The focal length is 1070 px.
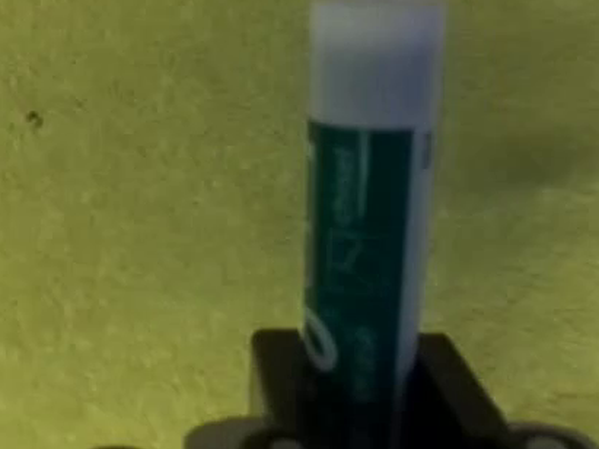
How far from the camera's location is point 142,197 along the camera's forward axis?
252 mm

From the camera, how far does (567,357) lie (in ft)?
0.833

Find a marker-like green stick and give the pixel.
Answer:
(372,258)

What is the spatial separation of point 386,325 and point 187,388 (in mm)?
113

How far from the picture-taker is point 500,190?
251 millimetres

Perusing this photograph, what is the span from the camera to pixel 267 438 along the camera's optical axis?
0.426ft

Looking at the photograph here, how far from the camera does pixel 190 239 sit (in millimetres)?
253

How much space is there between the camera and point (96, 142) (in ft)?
0.823

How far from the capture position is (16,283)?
25.4 centimetres

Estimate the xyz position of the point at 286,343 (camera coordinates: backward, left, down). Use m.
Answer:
(-0.162, 0.002, 0.018)

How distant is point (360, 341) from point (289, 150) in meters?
0.104

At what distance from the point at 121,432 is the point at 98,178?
62 millimetres

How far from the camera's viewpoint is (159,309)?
0.834 ft

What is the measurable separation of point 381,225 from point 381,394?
2.5 centimetres

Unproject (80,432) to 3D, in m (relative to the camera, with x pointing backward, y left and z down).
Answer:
(-0.257, 0.054, 0.051)
